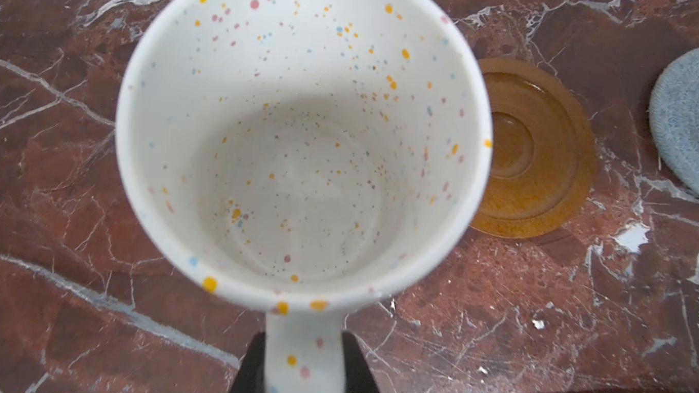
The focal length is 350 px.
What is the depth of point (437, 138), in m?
0.10
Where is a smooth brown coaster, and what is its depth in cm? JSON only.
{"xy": [542, 171], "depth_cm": 21.5}
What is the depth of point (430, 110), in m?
0.10
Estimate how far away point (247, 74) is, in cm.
12.3
